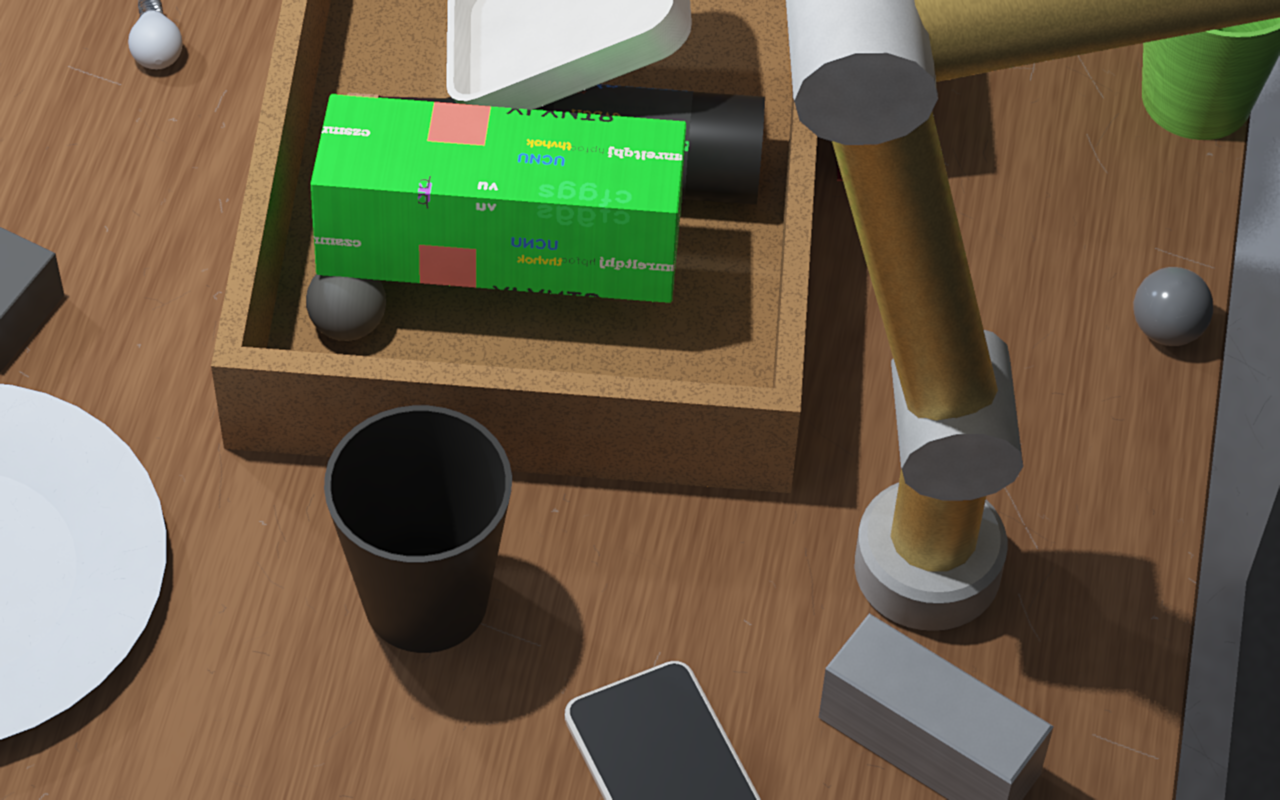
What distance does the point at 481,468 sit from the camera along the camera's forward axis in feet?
5.03

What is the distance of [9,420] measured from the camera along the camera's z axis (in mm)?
1628

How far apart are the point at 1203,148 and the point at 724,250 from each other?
287 millimetres

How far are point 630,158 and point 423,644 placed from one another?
0.28m

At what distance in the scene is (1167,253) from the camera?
1726 mm

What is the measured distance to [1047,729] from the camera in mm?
1493

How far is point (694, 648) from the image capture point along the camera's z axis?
157.3cm

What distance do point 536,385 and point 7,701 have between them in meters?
0.31

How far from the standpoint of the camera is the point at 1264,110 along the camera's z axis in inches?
111.74

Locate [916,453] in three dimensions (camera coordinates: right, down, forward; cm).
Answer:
(13.0, 2.5, 145.7)

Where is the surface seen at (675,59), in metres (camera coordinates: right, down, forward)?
(0.021, -0.197, 1.796)

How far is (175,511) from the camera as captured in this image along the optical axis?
5.294 ft

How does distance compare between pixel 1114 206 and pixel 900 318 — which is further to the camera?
pixel 1114 206

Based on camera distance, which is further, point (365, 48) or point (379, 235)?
point (365, 48)

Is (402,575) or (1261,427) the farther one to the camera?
(1261,427)

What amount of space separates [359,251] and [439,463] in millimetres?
145

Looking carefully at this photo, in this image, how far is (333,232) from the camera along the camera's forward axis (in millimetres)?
1623
